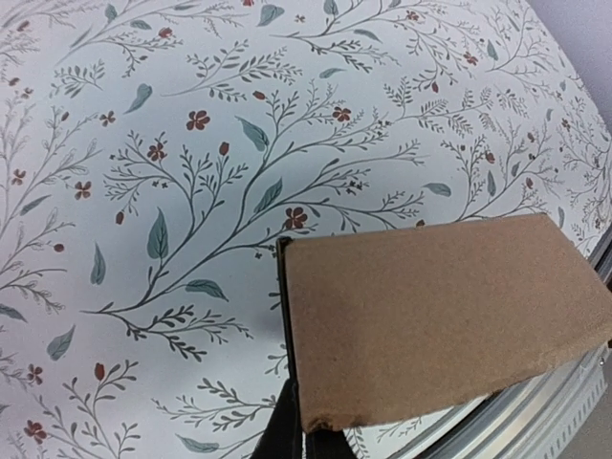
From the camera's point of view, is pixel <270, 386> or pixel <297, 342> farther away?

pixel <270, 386>

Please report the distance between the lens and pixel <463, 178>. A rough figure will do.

25 centimeters

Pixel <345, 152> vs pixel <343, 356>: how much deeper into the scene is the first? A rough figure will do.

15 centimeters

